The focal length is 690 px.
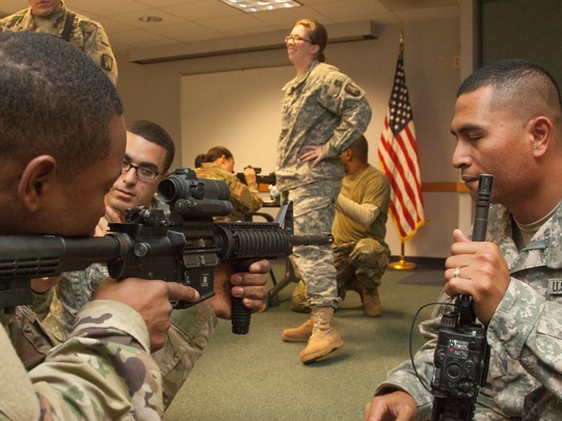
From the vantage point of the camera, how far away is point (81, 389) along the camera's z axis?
0.79 meters

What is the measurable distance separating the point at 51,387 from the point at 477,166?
1286mm

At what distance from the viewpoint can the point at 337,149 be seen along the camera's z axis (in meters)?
4.33

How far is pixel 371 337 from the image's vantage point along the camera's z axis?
14.9 ft

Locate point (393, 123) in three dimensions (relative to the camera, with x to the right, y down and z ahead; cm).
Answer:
(130, -101, 826)

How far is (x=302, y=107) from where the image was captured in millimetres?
4348

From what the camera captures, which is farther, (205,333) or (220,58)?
(220,58)

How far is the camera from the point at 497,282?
4.66 ft

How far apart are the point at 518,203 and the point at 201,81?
8479 mm

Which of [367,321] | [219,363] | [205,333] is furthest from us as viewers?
[367,321]

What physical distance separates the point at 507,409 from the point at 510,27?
6270mm

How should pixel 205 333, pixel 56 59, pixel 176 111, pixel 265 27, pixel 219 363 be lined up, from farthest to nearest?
pixel 176 111, pixel 265 27, pixel 219 363, pixel 205 333, pixel 56 59

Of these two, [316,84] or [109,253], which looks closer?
[109,253]

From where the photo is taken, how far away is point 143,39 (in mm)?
9200

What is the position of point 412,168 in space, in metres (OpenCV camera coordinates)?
(1.52, -0.48, 8.19)

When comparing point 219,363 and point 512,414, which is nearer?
point 512,414

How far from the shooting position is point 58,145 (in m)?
0.89

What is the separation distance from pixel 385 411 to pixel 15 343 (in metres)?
0.95

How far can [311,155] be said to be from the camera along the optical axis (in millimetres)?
4373

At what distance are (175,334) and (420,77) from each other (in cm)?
751

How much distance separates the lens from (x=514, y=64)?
1.83 m

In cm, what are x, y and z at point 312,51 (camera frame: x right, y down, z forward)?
(19, -100, 439)

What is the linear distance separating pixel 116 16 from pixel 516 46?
4.29m
